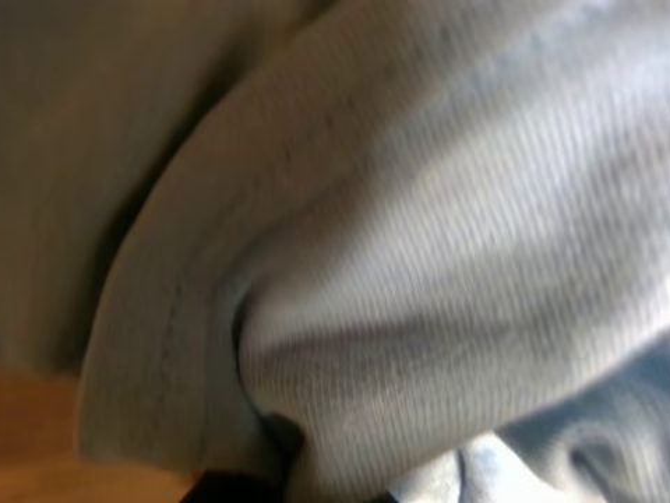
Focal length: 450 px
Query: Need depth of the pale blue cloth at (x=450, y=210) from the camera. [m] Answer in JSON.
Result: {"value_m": 0.079}
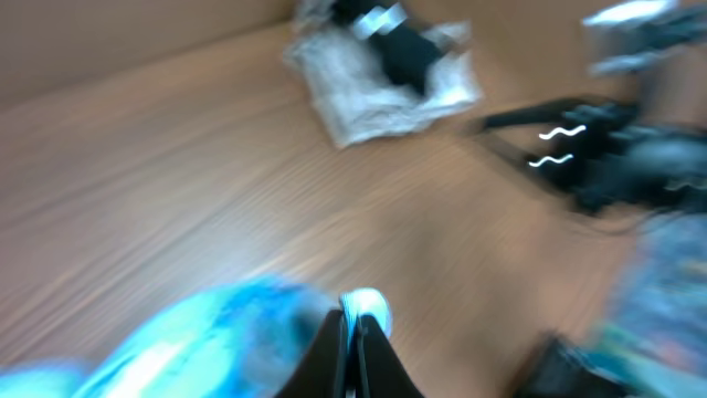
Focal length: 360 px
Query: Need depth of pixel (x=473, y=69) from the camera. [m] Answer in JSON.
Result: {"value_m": 0.815}
